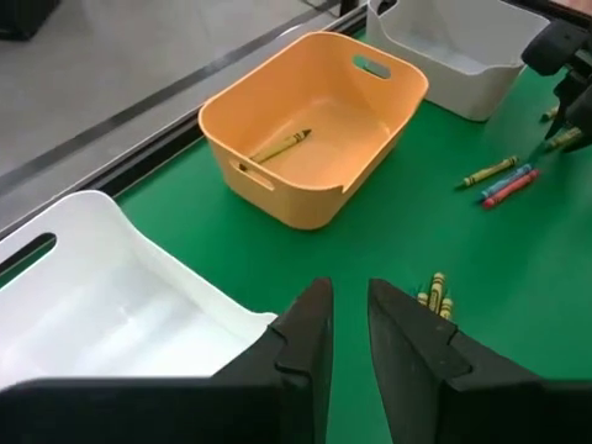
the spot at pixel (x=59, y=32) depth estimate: 2.09 meters.
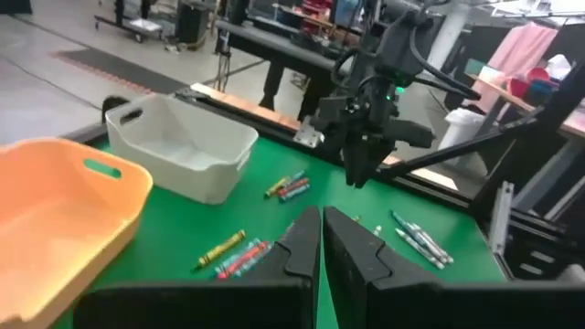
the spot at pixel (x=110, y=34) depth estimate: 3.66 meters.
